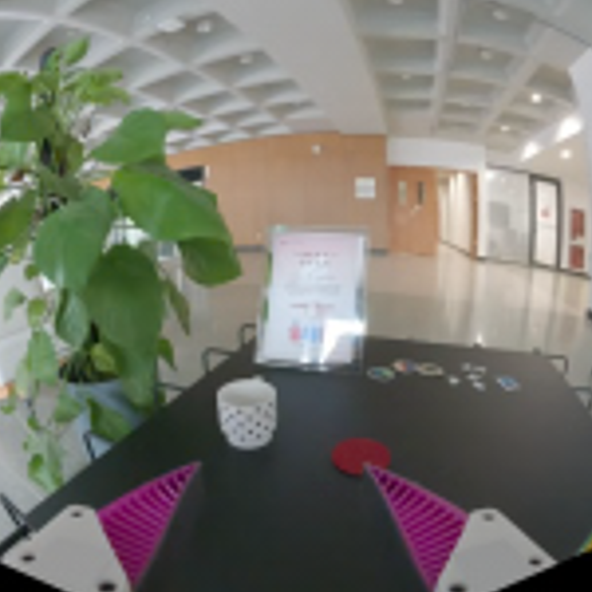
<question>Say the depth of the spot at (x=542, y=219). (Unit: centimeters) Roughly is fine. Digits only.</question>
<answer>566</answer>
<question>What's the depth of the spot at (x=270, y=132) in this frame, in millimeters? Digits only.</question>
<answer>7033</answer>
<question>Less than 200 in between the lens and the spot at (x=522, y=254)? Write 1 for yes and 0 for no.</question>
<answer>0</answer>
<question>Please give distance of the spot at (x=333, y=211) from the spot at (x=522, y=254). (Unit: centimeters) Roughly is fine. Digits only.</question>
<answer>416</answer>
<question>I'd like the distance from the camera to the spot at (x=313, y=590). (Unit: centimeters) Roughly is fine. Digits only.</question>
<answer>24</answer>
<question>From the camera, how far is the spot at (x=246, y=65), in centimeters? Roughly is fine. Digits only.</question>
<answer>415</answer>
